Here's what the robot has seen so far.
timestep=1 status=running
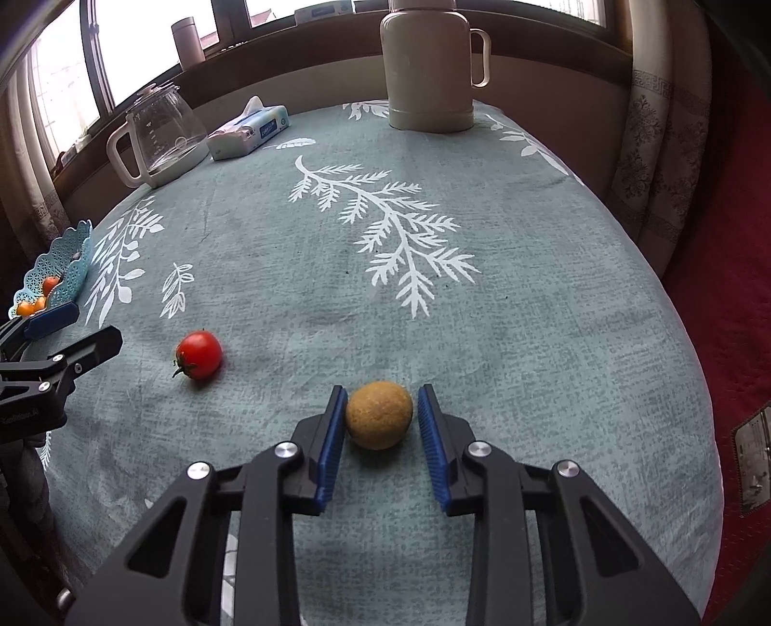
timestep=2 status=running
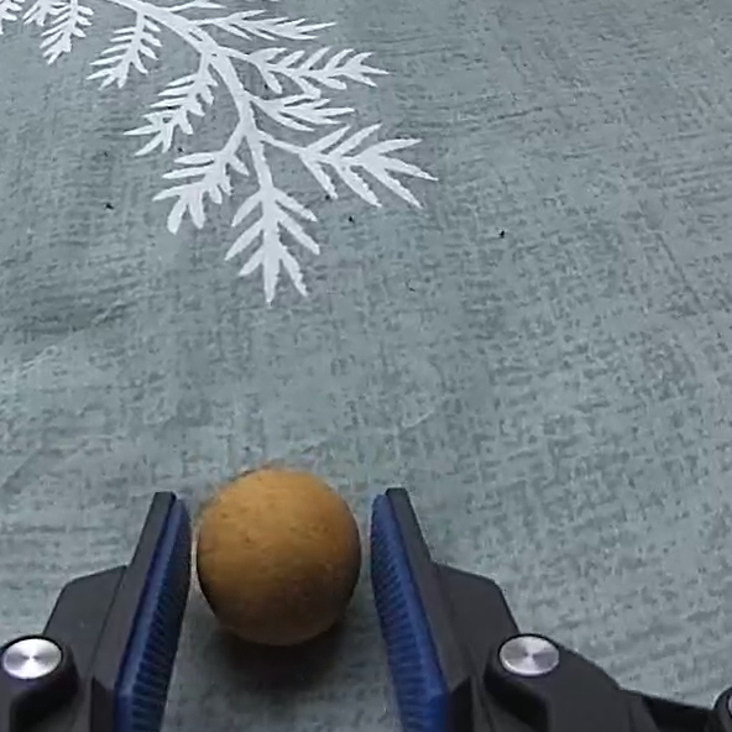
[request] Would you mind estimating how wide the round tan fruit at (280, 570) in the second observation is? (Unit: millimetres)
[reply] About 24mm
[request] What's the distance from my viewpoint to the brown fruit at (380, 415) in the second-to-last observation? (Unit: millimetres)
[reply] About 104mm
